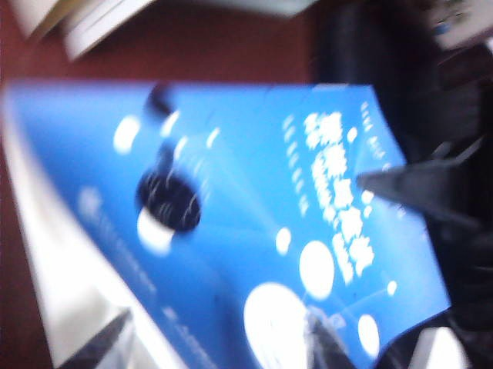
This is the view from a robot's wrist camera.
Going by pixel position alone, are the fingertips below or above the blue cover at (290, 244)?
Below.
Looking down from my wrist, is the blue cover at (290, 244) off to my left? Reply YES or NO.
NO.
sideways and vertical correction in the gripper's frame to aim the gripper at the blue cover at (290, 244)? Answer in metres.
Right 0.033 m, down 0.067 m.
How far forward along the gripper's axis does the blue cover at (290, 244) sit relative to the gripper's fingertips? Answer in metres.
Approx. 0.119 m.
